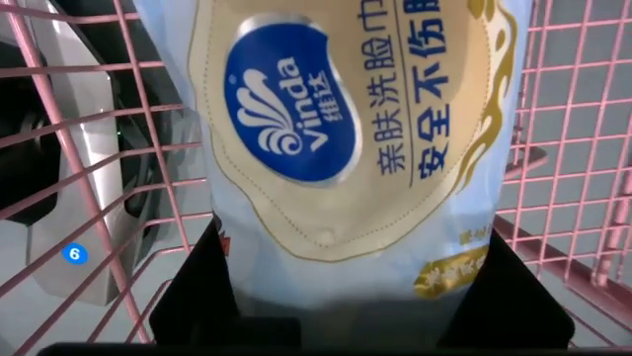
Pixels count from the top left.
need distance the point at column 63, row 230 to the point at column 69, row 260
In inches, please. No need to be exact.
-> 3 in
quick q: the point at column 32, row 240 under 40 in from the cam?
A) No
B) Yes
-> B) Yes
Report the depth value at the point at column 69, row 260.
A) 26 in
B) 16 in
-> A) 26 in
Estimate the real-world distance between the point at column 75, row 47 and the point at column 115, row 128.
A) 10 in
B) 6 in
-> B) 6 in
what depth is the point at column 68, row 91 at
A) 39 in
B) 124 in
C) 69 in
D) 22 in
-> D) 22 in
Depth order question: does the point at column 75, row 47 come after the point at column 63, row 230 going away from the camera?
A) No
B) Yes
-> A) No
How far does the point at column 115, row 128 lie from the point of view of this shot?
A) 24 in
B) 7 in
C) 10 in
D) 16 in
-> A) 24 in
